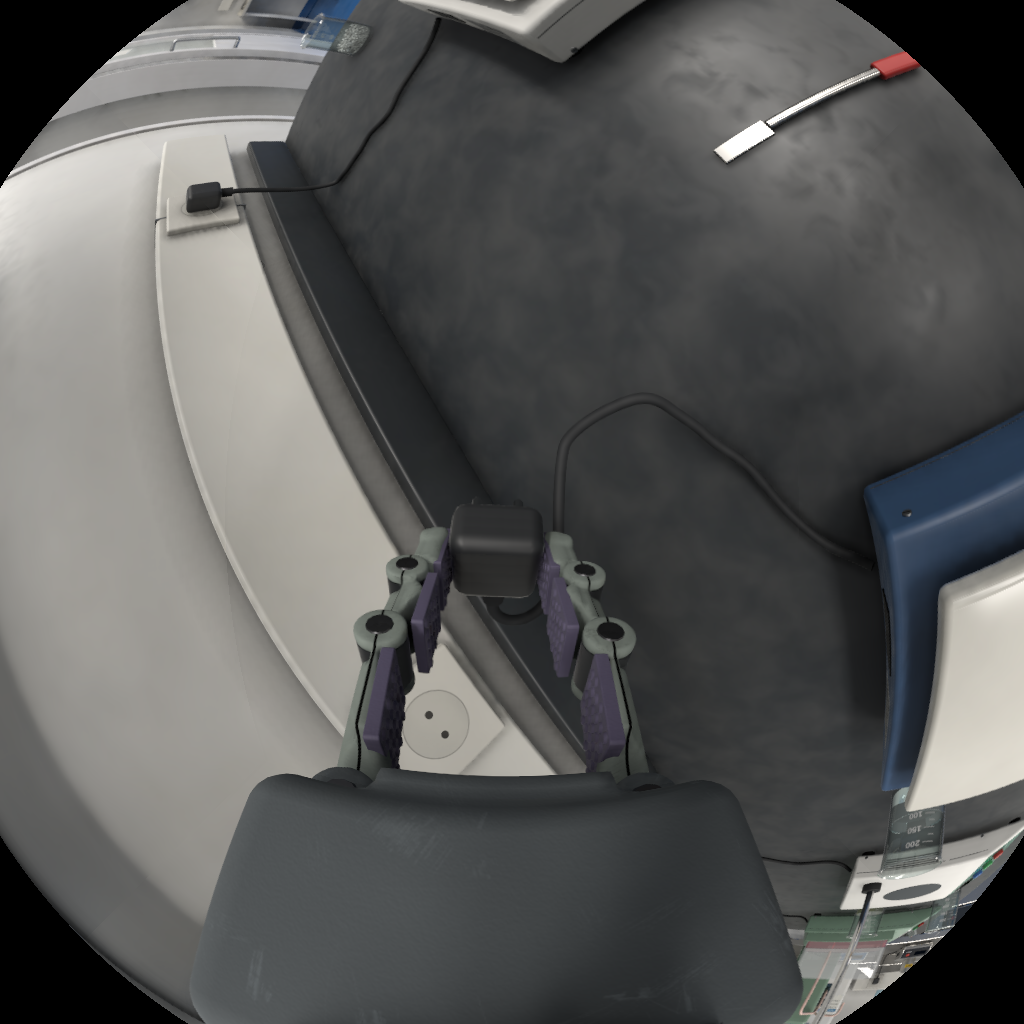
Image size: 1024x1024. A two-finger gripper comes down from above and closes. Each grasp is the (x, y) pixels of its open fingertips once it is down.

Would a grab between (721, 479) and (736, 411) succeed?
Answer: Yes

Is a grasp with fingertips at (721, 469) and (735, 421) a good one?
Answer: Yes

